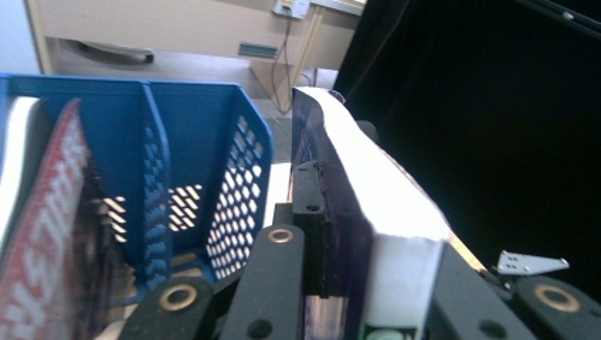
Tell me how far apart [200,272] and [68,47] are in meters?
1.88

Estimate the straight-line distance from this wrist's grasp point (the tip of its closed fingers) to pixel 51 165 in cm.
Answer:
17.7

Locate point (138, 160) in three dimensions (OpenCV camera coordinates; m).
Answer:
(-0.156, -0.009, 0.293)

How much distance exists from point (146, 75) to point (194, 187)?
1.69m

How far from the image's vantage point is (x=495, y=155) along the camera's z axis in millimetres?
1293

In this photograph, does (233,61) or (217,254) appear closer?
(217,254)

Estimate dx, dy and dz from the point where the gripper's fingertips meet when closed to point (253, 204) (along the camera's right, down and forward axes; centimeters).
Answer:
(-5.7, 2.6, 18.6)

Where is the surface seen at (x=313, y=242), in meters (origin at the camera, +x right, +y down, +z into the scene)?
(0.003, 0.019, 0.080)

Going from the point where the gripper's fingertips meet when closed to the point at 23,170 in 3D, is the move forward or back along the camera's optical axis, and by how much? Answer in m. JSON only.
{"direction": "forward", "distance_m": 0.054}

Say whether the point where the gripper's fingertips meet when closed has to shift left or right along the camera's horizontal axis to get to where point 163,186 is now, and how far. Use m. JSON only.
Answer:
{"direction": "left", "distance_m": 0.110}

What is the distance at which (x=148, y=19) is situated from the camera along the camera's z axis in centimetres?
128.4

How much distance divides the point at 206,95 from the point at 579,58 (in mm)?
1331

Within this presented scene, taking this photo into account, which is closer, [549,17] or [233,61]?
[549,17]

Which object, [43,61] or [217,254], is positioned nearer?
[217,254]

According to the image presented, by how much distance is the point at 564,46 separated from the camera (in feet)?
3.55

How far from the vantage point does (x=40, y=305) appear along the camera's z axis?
0.534ft

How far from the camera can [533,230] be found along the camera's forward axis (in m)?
1.18

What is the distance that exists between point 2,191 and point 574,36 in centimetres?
150.5

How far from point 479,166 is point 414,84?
56.7 cm

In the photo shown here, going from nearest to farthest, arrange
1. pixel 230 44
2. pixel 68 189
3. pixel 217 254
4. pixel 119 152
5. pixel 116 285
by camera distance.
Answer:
pixel 68 189, pixel 119 152, pixel 116 285, pixel 217 254, pixel 230 44

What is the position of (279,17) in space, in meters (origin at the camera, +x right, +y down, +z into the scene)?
(-0.107, -0.756, 1.518)

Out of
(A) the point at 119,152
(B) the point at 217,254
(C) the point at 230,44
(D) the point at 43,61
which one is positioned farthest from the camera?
(C) the point at 230,44

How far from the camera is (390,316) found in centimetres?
5.5

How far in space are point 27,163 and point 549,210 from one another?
1.45 meters

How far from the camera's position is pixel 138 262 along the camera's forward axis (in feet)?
1.30

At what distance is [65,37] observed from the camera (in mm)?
1214

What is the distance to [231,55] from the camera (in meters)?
1.58
